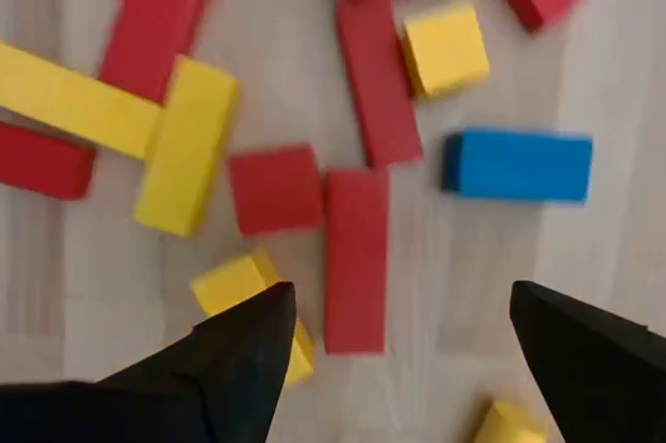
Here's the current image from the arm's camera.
If this photo were flipped left-to-right, on which side would the small red rectangular block at pixel (18, 157) appear, left or right?
=> Right.
If each object's y is its pixel distance from the top edge of the image, which is nearer zero, the yellow block at pixel (15, 80) or the blue block at pixel (504, 165)?
=> The yellow block.
Which side border of the image, left or right, has more space between it and the small red rectangular block at pixel (18, 157)?
=> Right.
If this photo were mirrored left-to-right, would the blue block at pixel (504, 165) then appear to the right of the yellow block at pixel (15, 80)?
=> No.
If the blue block at pixel (504, 165) slid steadily rightward across the picture while the yellow block at pixel (15, 80) stayed put, would their side-to-side gap shrink at first?
=> No.
